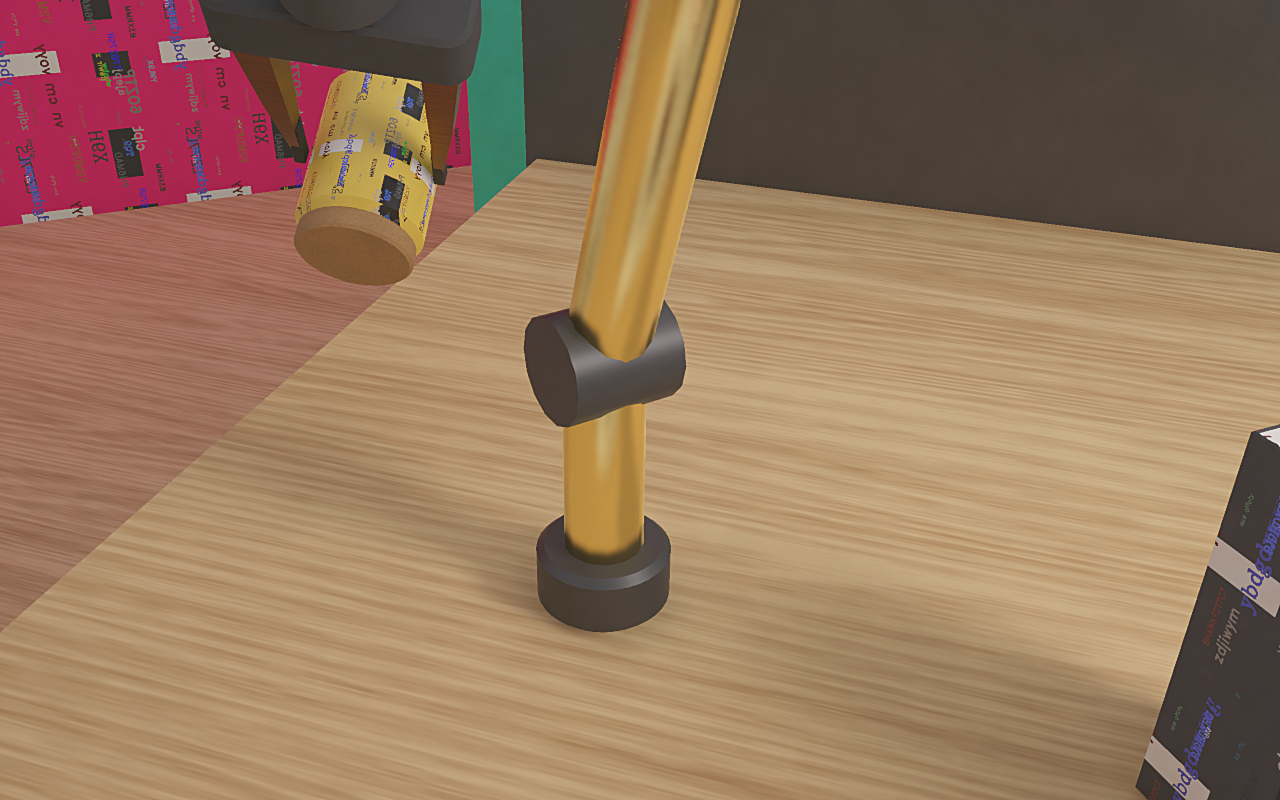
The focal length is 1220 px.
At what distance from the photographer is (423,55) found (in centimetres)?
64.1

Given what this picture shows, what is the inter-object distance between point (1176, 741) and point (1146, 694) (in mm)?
84

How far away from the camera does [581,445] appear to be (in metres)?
0.580

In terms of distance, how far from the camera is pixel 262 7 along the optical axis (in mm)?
628

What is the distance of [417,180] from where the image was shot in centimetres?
77.6

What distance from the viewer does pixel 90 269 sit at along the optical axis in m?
2.637

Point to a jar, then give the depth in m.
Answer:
(367, 181), 0.754 m

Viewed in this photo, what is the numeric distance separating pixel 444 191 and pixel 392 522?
2461 millimetres

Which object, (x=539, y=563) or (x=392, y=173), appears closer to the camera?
(x=539, y=563)

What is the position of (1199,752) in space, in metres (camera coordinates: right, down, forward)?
(0.229, 0.144, 0.499)

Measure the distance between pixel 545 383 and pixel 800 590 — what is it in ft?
0.622

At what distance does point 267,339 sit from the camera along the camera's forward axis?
93.67 inches

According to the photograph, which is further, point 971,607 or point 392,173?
point 392,173

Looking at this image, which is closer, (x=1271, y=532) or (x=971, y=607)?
(x=1271, y=532)

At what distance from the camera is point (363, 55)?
2.121ft

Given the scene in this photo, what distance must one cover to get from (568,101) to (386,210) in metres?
0.464

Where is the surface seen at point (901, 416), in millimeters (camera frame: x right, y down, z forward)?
(173, 11, 808)

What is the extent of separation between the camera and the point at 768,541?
689 millimetres
